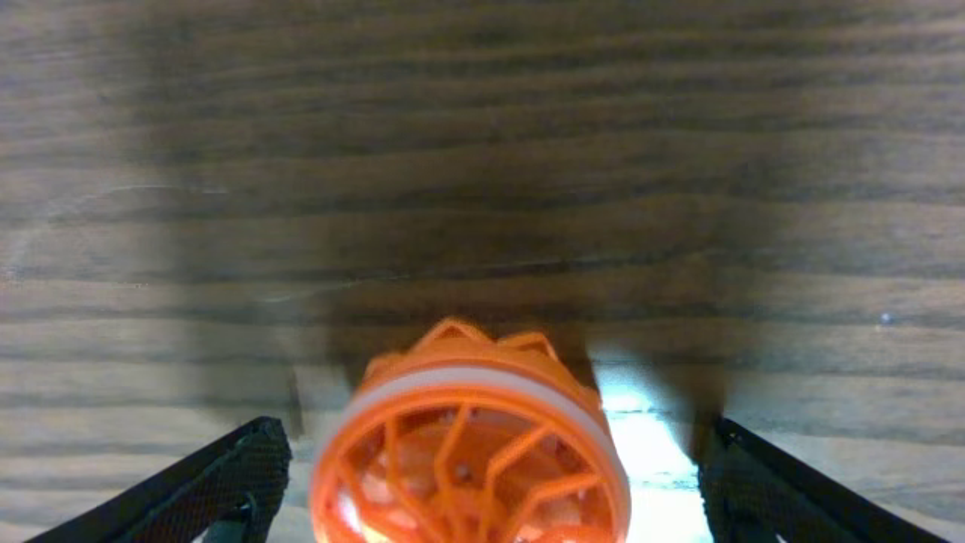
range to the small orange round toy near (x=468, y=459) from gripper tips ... 2.2 cm
